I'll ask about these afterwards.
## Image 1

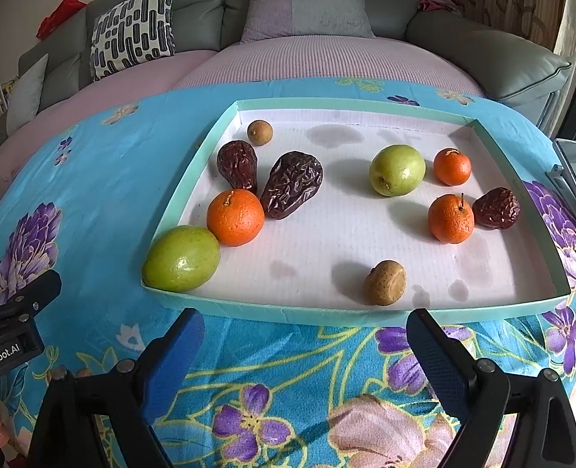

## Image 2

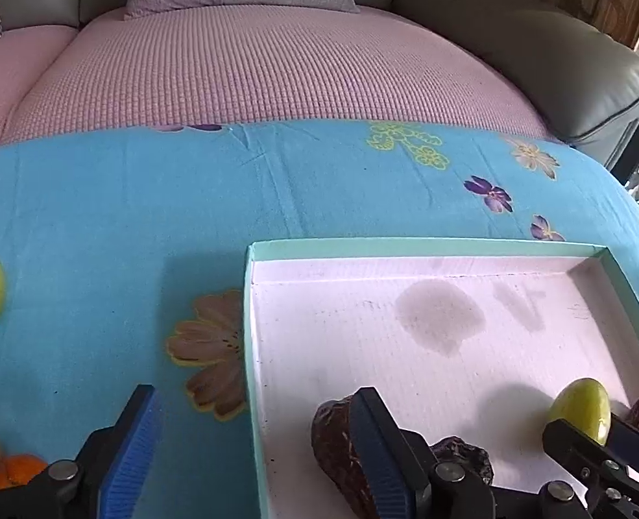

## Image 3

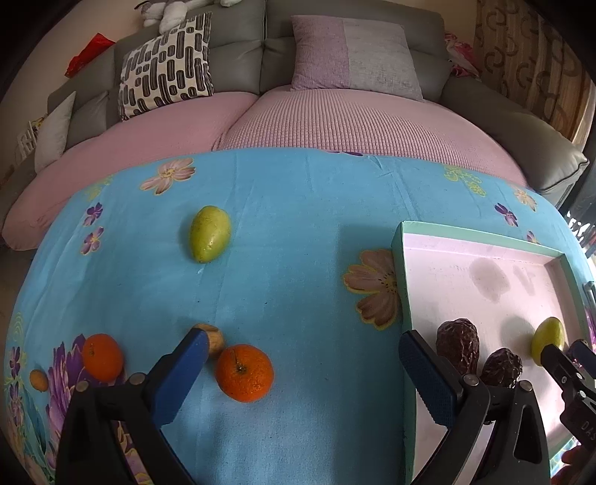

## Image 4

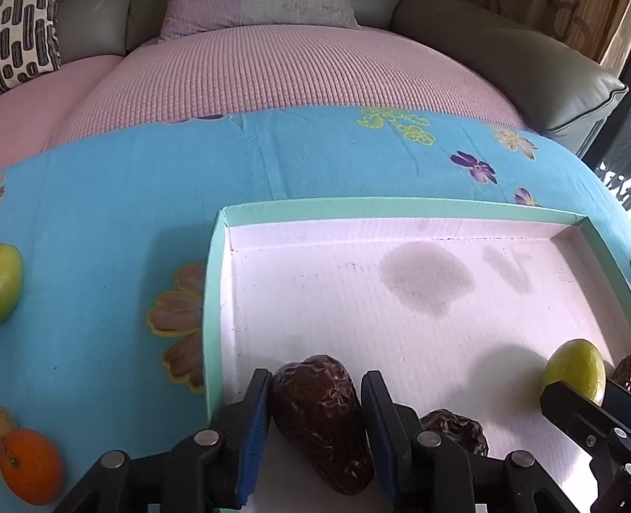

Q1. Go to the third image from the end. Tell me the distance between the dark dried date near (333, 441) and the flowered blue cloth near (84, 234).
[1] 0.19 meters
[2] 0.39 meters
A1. [1]

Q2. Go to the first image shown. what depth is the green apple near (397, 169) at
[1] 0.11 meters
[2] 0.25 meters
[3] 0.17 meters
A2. [3]

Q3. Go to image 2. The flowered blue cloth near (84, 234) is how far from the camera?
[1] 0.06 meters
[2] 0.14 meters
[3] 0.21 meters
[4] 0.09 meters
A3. [3]

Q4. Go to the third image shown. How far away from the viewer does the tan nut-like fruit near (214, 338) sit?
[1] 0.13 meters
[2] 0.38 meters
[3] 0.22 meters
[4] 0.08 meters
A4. [1]

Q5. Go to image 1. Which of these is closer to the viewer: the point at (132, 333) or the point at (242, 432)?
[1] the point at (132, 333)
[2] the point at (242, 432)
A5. [2]

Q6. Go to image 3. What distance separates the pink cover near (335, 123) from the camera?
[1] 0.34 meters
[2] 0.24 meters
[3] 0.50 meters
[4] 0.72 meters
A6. [1]

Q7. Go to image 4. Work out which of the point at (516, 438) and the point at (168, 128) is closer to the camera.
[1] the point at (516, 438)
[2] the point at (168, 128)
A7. [1]

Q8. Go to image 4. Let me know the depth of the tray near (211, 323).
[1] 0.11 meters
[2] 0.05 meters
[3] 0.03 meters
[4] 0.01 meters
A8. [1]

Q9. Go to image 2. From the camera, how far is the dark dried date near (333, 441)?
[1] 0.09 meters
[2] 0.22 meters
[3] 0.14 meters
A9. [3]

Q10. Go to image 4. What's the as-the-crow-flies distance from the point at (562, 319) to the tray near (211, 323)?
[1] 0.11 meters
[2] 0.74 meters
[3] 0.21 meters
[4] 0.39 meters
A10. [3]

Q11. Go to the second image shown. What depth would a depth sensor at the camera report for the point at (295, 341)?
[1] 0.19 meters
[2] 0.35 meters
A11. [1]

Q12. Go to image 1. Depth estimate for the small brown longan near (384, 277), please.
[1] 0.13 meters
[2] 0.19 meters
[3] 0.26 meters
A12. [1]

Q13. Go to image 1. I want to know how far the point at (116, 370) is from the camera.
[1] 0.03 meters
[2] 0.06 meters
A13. [2]

